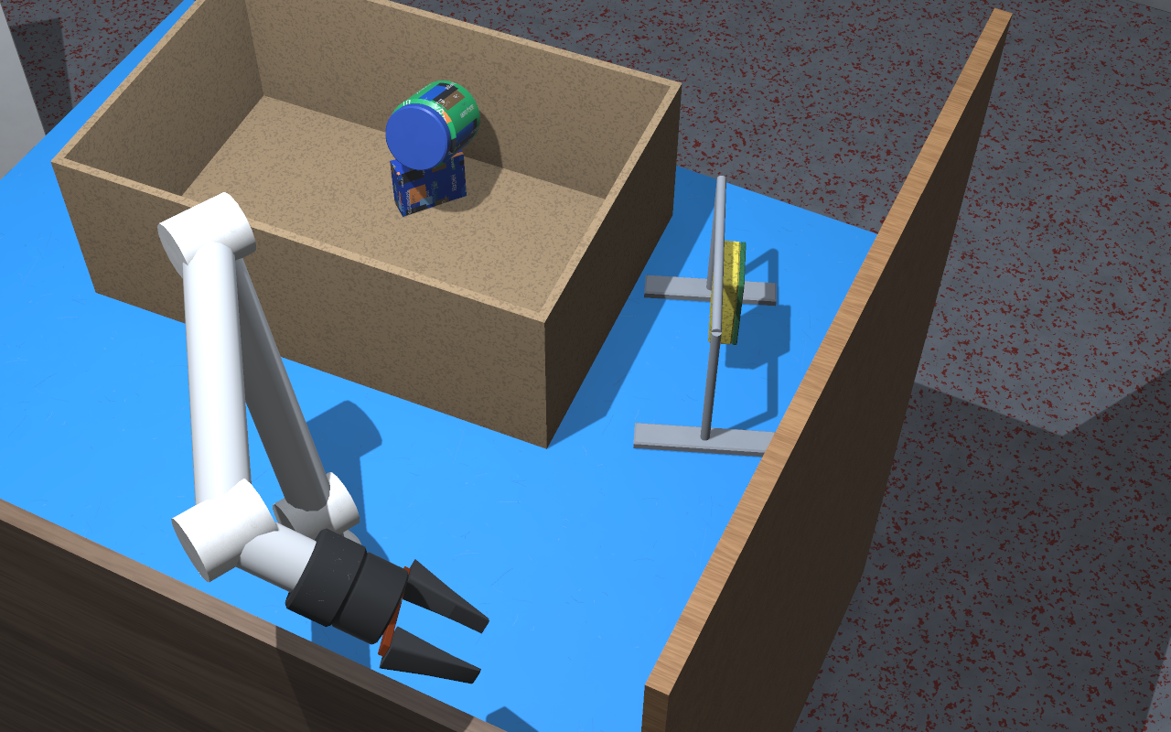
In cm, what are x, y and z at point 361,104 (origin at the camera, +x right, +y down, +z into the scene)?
(-29.4, -34.3, 212.3)

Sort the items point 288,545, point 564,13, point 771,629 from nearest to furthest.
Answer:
point 288,545 → point 771,629 → point 564,13

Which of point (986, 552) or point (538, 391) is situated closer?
point (538, 391)

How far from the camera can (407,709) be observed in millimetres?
1475

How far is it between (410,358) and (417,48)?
43.6 centimetres

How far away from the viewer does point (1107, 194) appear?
3159 mm

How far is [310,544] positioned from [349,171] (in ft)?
2.874

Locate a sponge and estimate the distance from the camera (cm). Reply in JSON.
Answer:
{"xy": [731, 291], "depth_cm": 176.8}

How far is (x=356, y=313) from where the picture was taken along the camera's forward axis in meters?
1.777

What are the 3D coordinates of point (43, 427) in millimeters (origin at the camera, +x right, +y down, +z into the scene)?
(-617, 70, 1838)

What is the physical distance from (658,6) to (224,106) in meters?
1.606

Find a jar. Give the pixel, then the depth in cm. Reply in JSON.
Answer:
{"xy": [432, 125], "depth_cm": 190.1}

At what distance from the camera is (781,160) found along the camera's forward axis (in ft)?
10.537

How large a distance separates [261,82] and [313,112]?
0.081m

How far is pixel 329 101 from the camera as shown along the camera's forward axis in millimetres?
2144

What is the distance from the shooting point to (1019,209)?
10.270 feet

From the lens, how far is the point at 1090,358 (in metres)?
2.898

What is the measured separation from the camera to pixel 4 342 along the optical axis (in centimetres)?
191.7

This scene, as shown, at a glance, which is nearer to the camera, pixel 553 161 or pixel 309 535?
pixel 309 535
